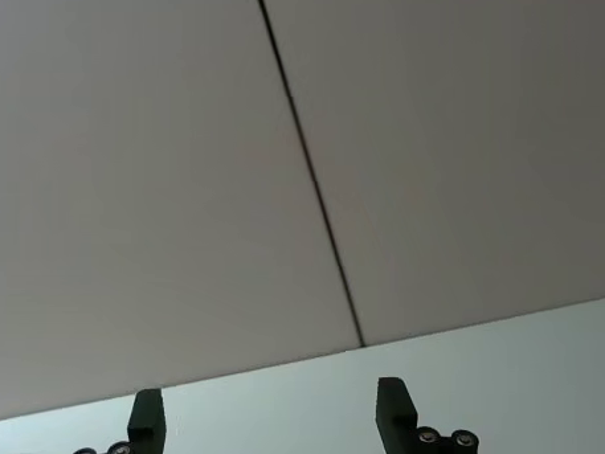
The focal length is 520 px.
Is the spot at x=483, y=130 more than 290 mm from where the picture was taken?
[a] No
[b] Yes
[b]

camera to the spot at x=175, y=45 distance pls
[a] 191 mm
[b] 94 mm
[c] 390 mm
[c]

What's the camera depth reading for the spot at x=183, y=233?
[a] 657 mm
[b] 461 mm
[b]

Estimate how far from the lens the spot at x=595, y=123 is.
[a] 248 mm
[b] 411 mm
[c] 682 mm
[b]

Which is the more faraway one, the spot at x=64, y=436 or the spot at x=375, y=15?
[a] the spot at x=64, y=436
[b] the spot at x=375, y=15
[a]

Next, the distance between the spot at x=483, y=130 and the spot at x=64, y=436.
[a] 936 mm
[b] 248 mm
[c] 482 mm
[c]

